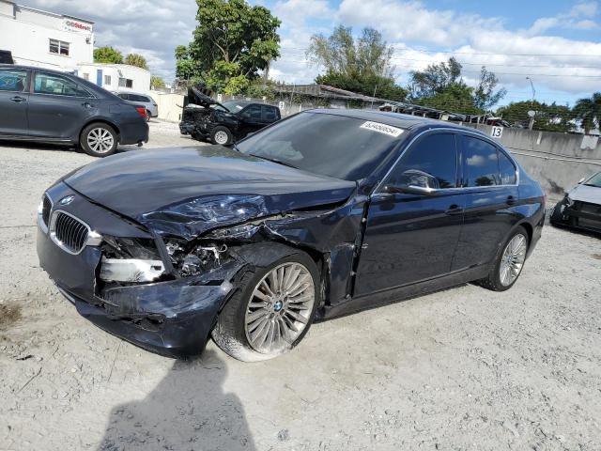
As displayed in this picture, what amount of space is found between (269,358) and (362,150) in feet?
5.70

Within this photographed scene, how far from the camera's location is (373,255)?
144 inches

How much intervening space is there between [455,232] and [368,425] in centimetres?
208

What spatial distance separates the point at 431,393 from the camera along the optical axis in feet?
10.8

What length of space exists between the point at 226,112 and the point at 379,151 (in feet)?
42.5

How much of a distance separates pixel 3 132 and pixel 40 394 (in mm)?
8010

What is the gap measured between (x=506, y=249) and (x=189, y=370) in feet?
12.0

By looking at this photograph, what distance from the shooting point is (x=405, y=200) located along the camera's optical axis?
378cm

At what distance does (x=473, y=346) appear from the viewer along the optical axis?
4.07m

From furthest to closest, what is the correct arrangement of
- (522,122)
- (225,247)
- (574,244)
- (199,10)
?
(199,10) → (522,122) → (574,244) → (225,247)

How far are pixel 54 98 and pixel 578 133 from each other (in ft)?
75.1

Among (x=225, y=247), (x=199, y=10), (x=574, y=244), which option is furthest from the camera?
(x=199, y=10)

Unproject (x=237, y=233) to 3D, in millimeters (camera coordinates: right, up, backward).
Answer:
(-369, -46, -2910)

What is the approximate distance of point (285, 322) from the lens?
3348mm

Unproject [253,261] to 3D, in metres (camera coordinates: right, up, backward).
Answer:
(-0.28, -0.21, -2.93)

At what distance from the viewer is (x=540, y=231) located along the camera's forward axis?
584cm

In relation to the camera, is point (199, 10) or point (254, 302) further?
point (199, 10)

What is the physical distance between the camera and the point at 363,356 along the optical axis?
3.60m

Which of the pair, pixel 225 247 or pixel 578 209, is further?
pixel 578 209

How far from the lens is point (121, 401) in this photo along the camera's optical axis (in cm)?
272

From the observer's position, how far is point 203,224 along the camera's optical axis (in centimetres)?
282

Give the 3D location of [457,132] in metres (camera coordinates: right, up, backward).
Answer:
(1.42, 0.84, -4.51)

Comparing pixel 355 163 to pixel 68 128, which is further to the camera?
pixel 68 128
